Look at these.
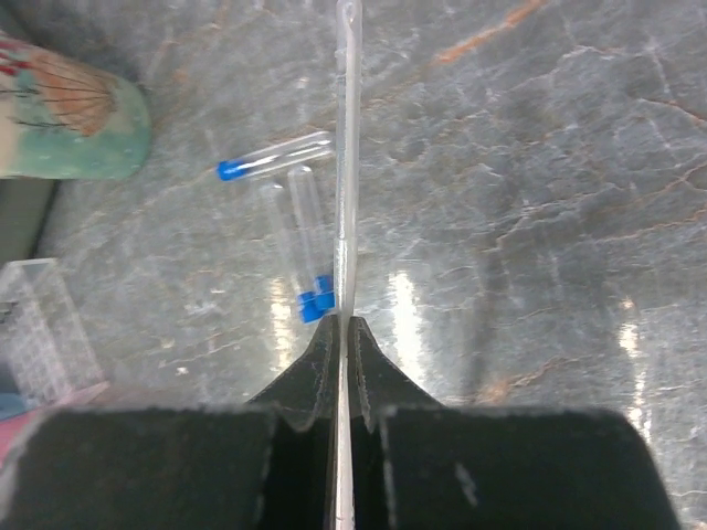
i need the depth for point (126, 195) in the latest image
Somewhere near 34.0 centimeters.

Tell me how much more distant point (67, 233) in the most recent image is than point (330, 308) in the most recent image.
13.3 centimeters farther.

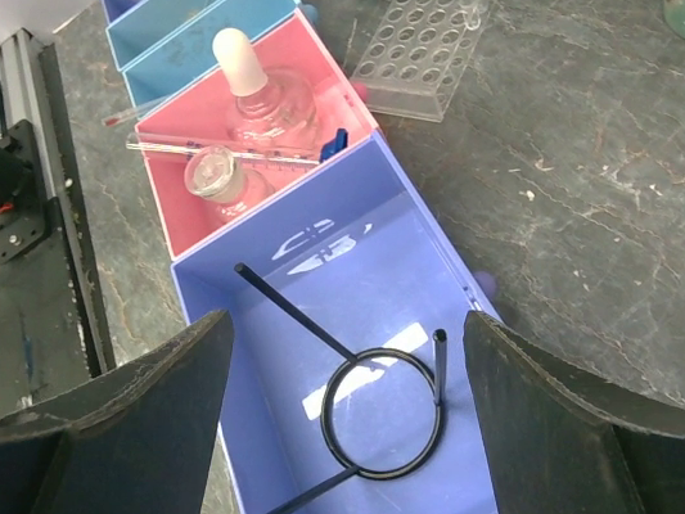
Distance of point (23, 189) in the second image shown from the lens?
It's 55.6 centimeters away.

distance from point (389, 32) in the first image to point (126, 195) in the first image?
Looks like 23.9 centimeters.

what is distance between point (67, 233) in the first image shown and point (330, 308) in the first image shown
Around 28.3 centimeters, point to point.

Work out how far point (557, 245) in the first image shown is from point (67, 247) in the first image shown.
approx 40.0 centimeters

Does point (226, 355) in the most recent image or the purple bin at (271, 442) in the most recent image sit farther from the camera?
The purple bin at (271, 442) in the most recent image.

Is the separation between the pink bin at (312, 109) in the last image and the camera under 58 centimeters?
Yes

